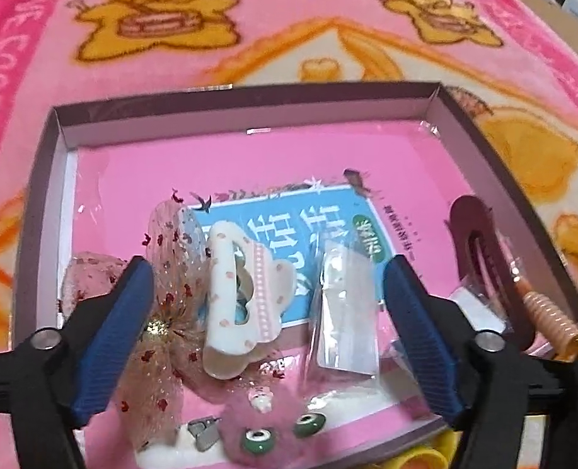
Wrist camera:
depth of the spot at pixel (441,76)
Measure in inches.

14.3 inches

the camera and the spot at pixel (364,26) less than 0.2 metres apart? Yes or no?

No

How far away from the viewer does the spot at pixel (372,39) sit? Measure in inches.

14.8 inches

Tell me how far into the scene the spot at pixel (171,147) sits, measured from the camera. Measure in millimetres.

252 millimetres

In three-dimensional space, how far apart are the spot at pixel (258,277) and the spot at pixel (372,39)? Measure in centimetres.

31.6 centimetres

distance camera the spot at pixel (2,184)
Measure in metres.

0.212 metres

